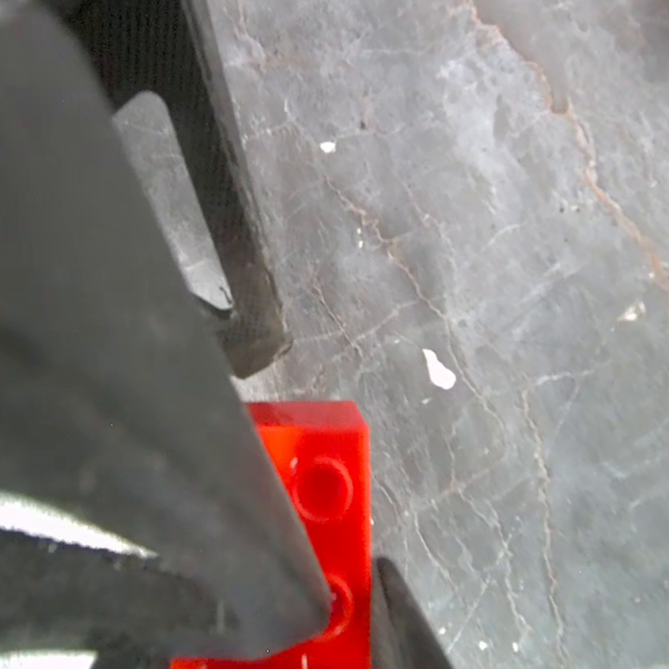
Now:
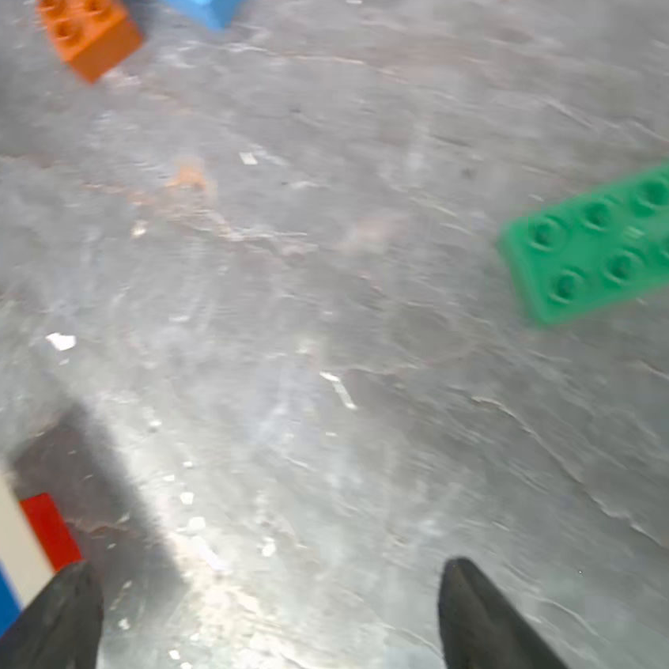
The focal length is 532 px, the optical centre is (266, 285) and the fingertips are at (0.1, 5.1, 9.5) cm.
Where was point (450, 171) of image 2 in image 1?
out of view
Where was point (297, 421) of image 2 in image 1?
out of view
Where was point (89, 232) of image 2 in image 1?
[563, 257]
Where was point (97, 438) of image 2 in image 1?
[417, 530]
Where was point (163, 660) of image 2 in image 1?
out of view
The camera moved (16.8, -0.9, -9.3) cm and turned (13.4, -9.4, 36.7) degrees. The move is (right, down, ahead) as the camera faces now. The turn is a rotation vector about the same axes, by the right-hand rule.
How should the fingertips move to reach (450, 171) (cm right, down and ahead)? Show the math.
Match in image 1: out of view, so can't triangulate
Depth by eye ≈ 19.4 cm
Right of the camera ≈ 6.7 cm
Down from the camera ≈ -3.9 cm
From the fingertips = (right, down, depth) − fingertips = (6.7, -3.9, 19.4) − (0.1, 5.1, 9.5) = (6.6, -9.0, 9.9) cm
Between the fingers? no
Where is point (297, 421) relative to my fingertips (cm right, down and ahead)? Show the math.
Match in image 1: out of view, so can't triangulate
Depth by eye ≈ 19.4 cm
Right of the camera ≈ 1.1 cm
Down from the camera ≈ 4.6 cm
From the fingertips = (right, down, depth) − fingertips = (1.1, 4.6, 19.4) − (0.1, 5.1, 9.5) = (1.0, -0.5, 9.9) cm
Between the fingers? no
